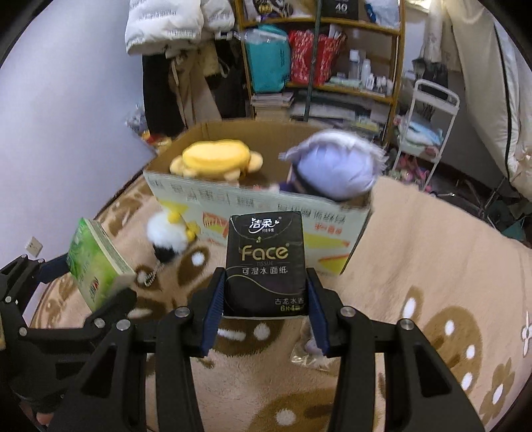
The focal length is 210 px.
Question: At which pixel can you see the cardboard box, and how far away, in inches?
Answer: column 266, row 203, 6.7 inches

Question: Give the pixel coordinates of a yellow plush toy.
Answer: column 216, row 160

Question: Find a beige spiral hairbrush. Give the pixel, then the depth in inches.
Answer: Not in view.

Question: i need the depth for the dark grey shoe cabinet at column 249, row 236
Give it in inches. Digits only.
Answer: No dark grey shoe cabinet in this image.

